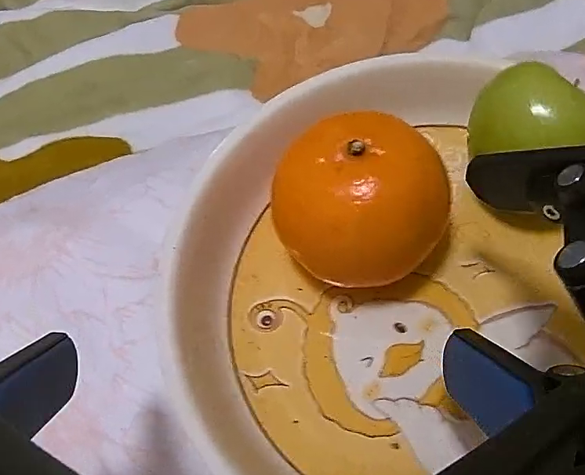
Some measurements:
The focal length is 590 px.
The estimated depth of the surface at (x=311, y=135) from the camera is 19.2 centimeters.
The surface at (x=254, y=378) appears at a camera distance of 19.6 centimeters.
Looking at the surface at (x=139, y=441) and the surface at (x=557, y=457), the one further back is the surface at (x=139, y=441).
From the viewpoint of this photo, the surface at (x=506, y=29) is 53.5 centimeters away.
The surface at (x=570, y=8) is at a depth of 52.5 centimeters.
